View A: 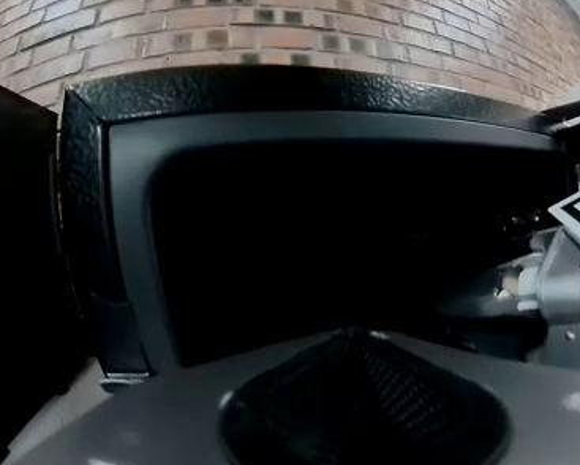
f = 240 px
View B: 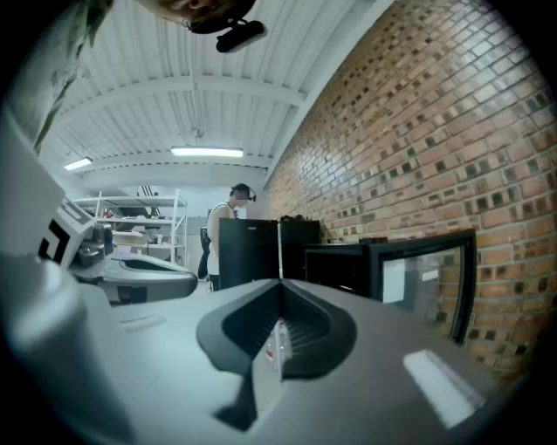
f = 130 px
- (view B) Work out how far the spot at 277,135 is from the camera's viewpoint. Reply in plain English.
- Roughly 76.8 in.
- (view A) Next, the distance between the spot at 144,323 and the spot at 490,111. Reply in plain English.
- roughly 7.6 in
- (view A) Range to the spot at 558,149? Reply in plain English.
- Somewhere near 4.5 in.
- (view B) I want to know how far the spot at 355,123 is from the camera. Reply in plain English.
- Roughly 24.6 in from the viewpoint.
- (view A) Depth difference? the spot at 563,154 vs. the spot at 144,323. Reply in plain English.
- Estimated 1.6 in.
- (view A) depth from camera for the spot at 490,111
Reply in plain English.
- The camera is 3.7 in from the spot at 490,111.
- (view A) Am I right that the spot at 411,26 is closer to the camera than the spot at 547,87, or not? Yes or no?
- yes
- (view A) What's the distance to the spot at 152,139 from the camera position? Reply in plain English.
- The camera is 2.8 in from the spot at 152,139.
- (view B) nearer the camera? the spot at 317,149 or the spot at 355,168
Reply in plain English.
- the spot at 355,168
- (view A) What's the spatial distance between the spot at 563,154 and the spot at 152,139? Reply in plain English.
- It's about 11.4 in.
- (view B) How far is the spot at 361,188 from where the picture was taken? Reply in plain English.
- Looks like 26.0 in.
